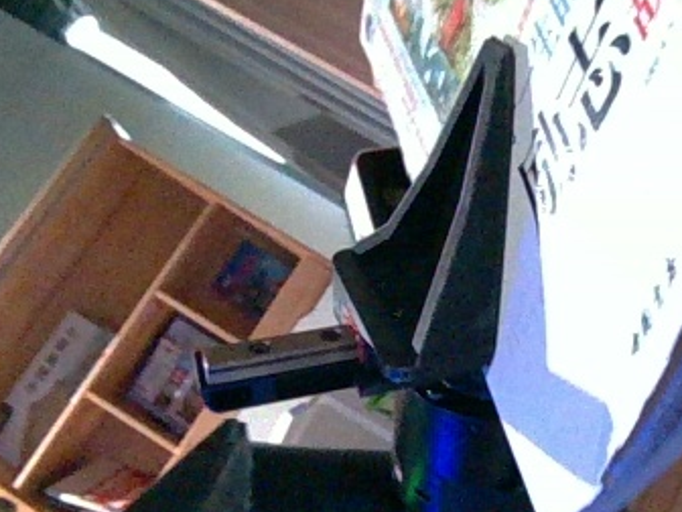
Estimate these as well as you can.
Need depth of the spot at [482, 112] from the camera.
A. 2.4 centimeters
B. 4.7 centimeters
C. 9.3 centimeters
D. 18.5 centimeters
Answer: D
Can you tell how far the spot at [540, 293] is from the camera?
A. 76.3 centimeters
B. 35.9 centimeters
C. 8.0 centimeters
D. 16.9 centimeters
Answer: D
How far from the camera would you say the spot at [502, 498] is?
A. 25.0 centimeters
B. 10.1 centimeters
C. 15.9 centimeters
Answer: A
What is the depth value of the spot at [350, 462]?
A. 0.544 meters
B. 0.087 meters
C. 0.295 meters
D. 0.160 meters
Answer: C
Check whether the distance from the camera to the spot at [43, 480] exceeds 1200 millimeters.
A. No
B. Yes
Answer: B
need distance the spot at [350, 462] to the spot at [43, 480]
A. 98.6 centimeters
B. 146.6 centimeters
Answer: B
